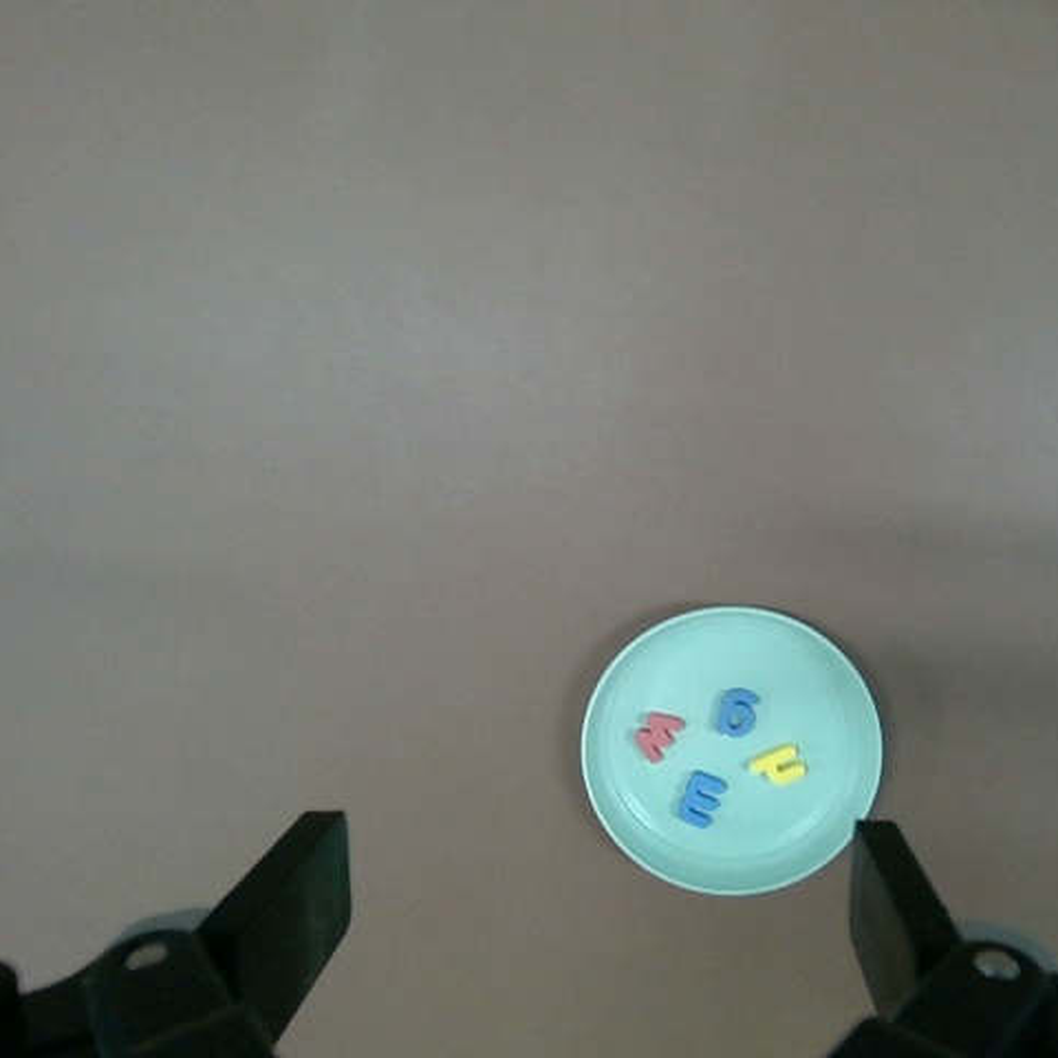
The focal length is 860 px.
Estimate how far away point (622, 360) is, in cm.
56.3
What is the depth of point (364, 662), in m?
0.590
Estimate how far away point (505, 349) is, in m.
0.563
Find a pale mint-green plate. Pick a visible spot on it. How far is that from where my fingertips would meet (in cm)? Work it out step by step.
Where the fingertips would meet: pixel (603, 861), depth ≈ 16.4 cm
Pale mint-green plate: pixel (761, 836), depth ≈ 59.3 cm
Forward = object depth - fingertip depth = 59.3 - 16.4 = 42.9 cm
Right of the fingertips ≈ 8.3 cm
Down from the fingertips ≈ 14.5 cm
Straight-line distance = sqrt(forward^2 + right^2 + down^2) = sqrt(42.9^2 + 8.3^2 + 14.5^2) = 46.0 cm
